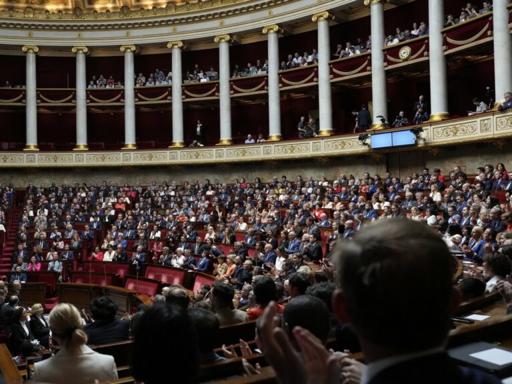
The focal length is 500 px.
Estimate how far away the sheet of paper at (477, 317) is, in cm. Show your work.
Endpoints: (465, 317), (490, 317)
Real size: about 20.0 cm
Size in pixels = 490 - 465 = 25 px
Distance from the camera = focal length * real size / size in pixels = 500 * 20.0 / 25 = 400.0 cm
